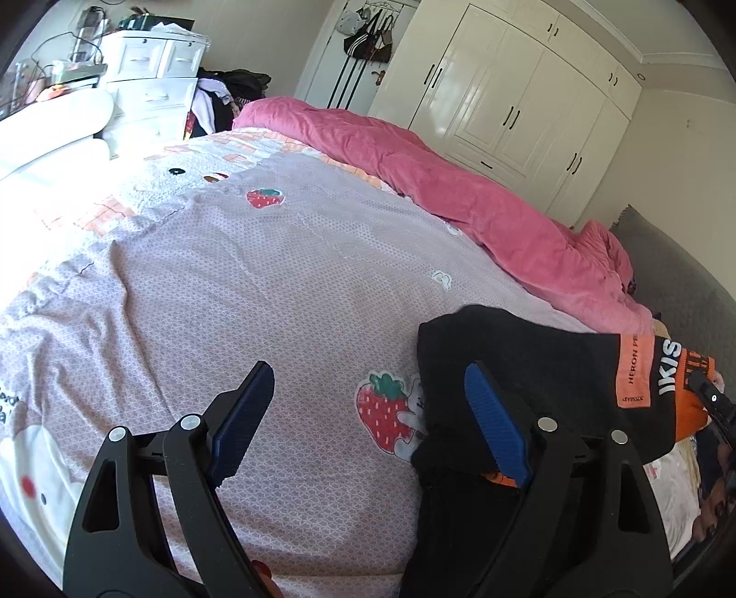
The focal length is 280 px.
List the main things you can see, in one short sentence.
I can see a bed with a patterned cover, a pink blanket, a black and orange garment, a white chest of drawers, white wardrobes and some bags hanging on a door.
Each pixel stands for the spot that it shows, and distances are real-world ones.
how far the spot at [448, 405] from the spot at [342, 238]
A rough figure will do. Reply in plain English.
About 245 mm apart.
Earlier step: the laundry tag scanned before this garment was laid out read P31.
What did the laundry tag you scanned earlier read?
It read P31.
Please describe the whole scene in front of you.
I'm looking across a bed with a pale purple cover decorated with strawberries, and a pink blanket is bunched up along its far side. A black garment with orange patches lies on the right, near my gripper. Behind the bed are white wardrobes, a door with bags hanging on it and a white chest of drawers with things on top.
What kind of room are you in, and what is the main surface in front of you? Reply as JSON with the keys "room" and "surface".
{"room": "bedroom", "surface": "bed"}
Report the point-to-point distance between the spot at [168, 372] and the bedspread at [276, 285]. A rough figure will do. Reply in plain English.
approx 132 mm
